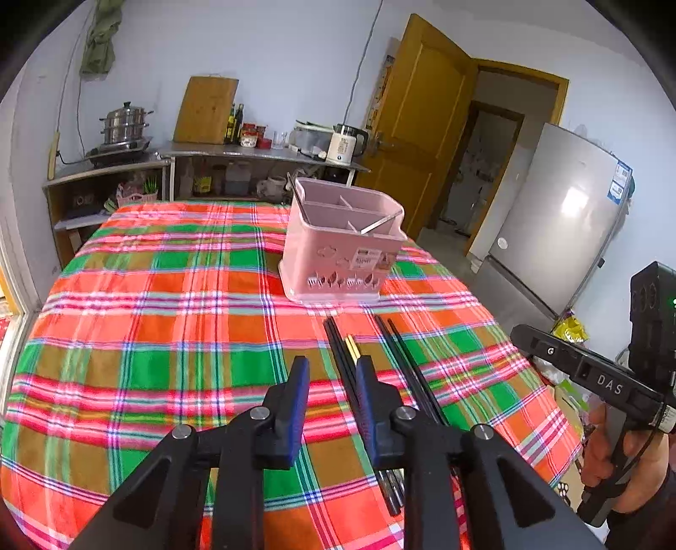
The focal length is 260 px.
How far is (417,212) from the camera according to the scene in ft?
6.728

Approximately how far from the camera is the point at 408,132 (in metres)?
1.485

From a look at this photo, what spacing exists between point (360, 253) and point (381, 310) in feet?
0.320

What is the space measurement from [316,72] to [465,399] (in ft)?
6.269

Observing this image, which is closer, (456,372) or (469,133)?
(456,372)

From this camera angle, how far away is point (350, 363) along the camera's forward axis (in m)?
0.284

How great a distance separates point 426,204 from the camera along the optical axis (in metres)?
2.035

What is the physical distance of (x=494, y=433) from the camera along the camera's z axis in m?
0.062

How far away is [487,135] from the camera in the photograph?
2681 mm

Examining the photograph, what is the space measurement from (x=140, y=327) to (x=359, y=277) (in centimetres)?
29.0

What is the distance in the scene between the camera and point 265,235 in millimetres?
439

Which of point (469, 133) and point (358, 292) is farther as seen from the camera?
point (469, 133)

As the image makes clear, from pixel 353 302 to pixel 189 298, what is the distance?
0.227 meters

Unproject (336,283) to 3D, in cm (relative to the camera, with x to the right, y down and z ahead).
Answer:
(0.2, -1.7, 35.4)

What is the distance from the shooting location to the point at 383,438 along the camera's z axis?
7.1 cm

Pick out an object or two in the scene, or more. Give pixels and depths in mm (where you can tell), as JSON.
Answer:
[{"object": "pink divided utensil holder", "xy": [342, 254], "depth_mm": 322}, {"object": "plaid tablecloth", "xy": [169, 296], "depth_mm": 279}, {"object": "open wooden door", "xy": [418, 127], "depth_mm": 1487}, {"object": "counter", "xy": [237, 150], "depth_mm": 1145}, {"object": "silver fridge", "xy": [562, 212]}]

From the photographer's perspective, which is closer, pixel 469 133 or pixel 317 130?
pixel 317 130

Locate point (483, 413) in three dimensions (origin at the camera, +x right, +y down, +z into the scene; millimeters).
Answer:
(184, 146, 262)
